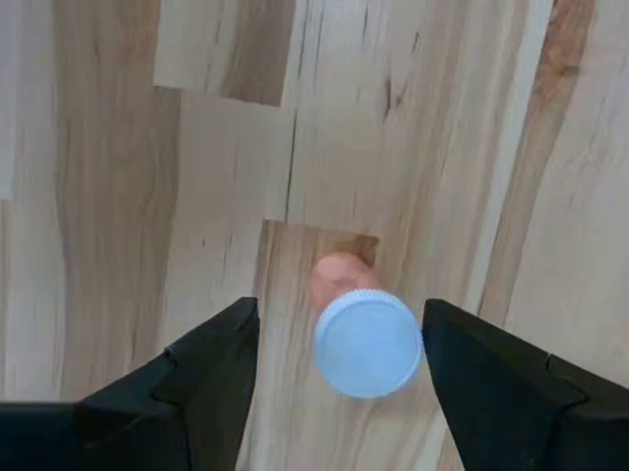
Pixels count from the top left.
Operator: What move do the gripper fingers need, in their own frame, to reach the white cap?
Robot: right 7mm, then down 16mm, then forward 15mm
